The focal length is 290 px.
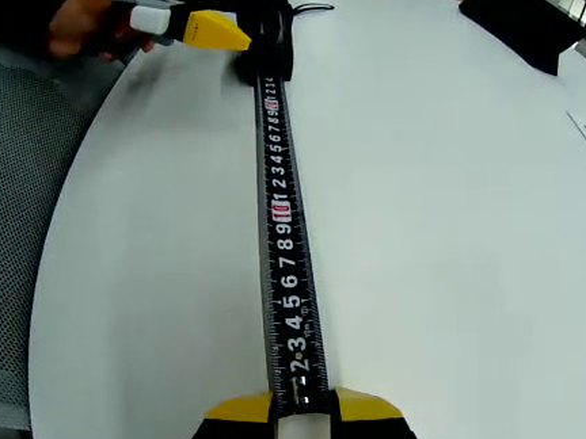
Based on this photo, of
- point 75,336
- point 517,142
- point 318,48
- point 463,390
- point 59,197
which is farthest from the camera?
point 318,48

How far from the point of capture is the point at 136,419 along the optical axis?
0.11 meters

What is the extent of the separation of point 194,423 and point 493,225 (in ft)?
0.69

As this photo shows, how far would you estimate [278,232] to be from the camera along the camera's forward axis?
0.15m

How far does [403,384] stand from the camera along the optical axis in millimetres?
114

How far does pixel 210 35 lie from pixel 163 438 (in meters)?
0.24

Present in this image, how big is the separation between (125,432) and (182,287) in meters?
0.09

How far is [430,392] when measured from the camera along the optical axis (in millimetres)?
110

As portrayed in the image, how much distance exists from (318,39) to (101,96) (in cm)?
27.7

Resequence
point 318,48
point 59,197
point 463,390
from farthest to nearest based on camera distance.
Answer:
point 318,48 > point 59,197 > point 463,390

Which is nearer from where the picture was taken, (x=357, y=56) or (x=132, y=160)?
(x=132, y=160)

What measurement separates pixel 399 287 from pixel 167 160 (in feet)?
0.59

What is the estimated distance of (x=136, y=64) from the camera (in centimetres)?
31.5

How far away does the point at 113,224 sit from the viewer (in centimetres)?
17.5

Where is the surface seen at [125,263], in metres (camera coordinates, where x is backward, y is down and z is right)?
(-0.158, 0.025, -0.106)

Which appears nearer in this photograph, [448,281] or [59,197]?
[448,281]

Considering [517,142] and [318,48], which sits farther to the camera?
[318,48]

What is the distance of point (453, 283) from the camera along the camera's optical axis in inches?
5.42

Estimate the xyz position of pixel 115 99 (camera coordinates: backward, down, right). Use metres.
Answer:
(-0.268, -0.146, -0.203)

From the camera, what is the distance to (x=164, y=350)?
0.427ft

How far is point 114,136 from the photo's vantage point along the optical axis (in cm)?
22.8

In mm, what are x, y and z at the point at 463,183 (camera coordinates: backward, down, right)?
(-171, -28, 115)

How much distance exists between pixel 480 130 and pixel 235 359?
0.818ft
